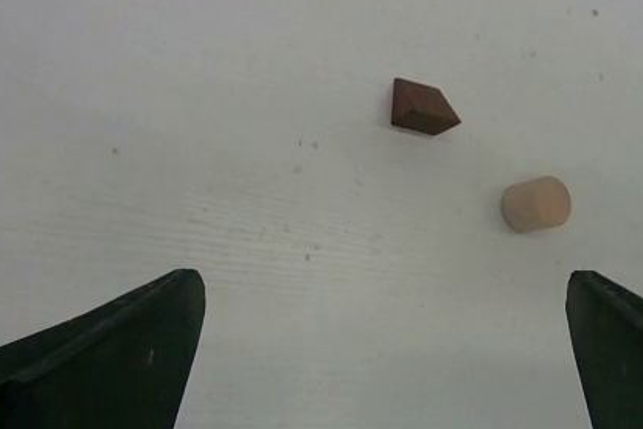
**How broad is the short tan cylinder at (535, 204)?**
3.8 cm

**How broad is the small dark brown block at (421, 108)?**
2.5 cm

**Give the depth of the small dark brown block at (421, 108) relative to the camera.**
32.7 cm

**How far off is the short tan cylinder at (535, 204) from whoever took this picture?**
33.9 cm

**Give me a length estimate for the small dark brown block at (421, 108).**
3.7 cm

